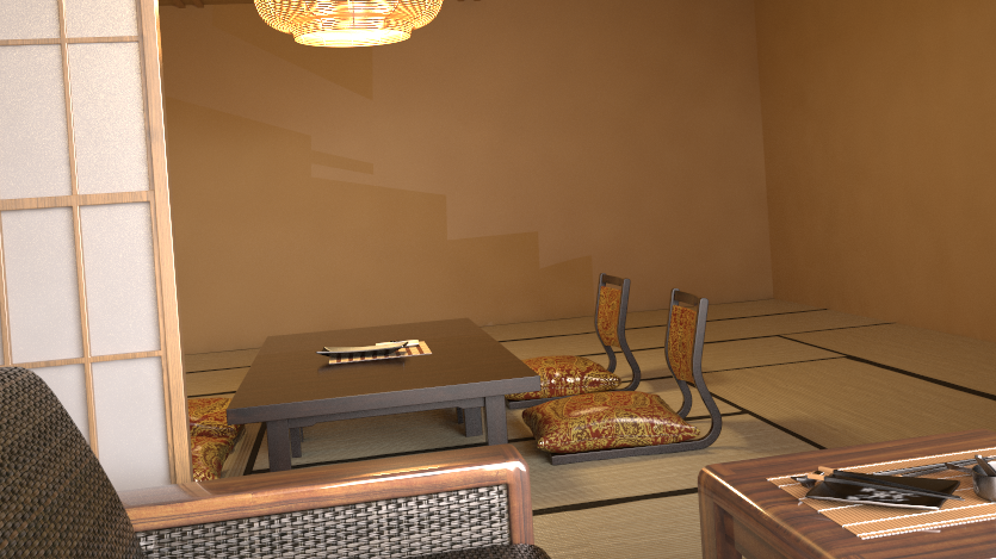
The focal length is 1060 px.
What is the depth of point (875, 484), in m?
1.440
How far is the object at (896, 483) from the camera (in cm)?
146.4
